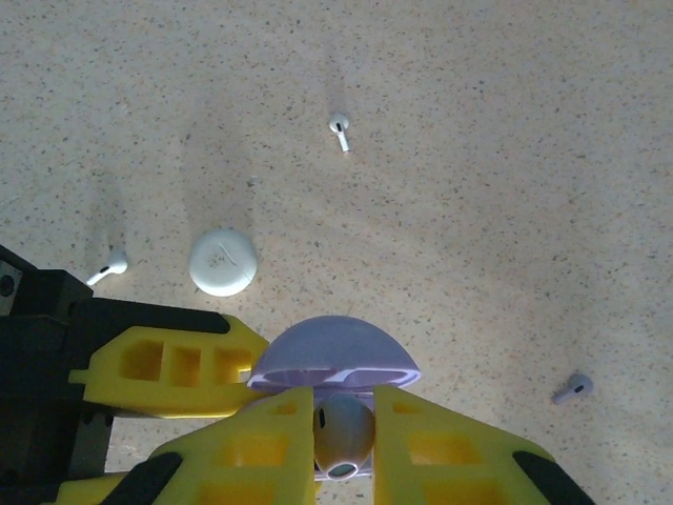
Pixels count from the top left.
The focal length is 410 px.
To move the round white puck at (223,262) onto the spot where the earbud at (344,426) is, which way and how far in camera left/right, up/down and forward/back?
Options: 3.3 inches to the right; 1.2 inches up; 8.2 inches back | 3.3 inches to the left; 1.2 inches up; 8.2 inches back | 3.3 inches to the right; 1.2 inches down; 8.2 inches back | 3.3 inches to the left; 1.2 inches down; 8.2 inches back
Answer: 3.3 inches to the right; 1.2 inches down; 8.2 inches back
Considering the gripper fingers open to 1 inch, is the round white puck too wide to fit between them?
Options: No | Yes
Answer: Yes
